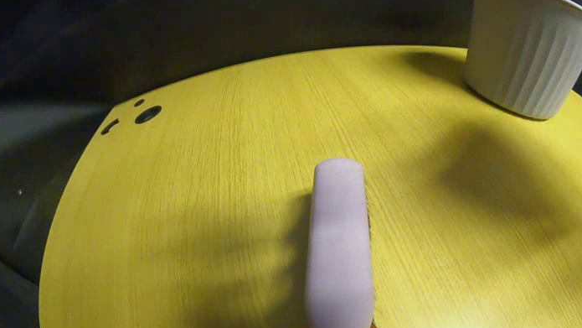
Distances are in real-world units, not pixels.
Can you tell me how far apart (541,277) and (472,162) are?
0.145m

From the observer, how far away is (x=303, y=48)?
474 mm

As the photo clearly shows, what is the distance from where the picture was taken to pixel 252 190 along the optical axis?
0.242 m

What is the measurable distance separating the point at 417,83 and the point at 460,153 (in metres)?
0.172

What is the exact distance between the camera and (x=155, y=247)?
0.212 metres

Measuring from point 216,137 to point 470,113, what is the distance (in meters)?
0.320

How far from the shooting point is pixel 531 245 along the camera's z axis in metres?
0.147

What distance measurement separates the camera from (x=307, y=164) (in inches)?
10.03

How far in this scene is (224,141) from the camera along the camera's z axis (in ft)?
1.006

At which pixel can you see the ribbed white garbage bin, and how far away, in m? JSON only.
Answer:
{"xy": [527, 47], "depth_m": 0.208}

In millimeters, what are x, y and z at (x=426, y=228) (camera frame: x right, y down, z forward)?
(105, 55, 182)

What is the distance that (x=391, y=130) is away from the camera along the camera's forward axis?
0.276m

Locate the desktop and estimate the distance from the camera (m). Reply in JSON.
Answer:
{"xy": [208, 181], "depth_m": 0.262}

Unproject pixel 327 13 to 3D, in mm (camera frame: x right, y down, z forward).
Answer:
(46, -308, 408)

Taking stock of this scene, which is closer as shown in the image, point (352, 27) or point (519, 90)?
point (519, 90)

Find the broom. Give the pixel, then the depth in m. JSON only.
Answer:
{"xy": [339, 240], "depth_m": 0.122}

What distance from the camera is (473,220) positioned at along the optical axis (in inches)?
7.04

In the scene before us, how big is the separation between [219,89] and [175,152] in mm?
164

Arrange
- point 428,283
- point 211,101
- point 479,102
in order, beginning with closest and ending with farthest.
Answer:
point 428,283, point 479,102, point 211,101
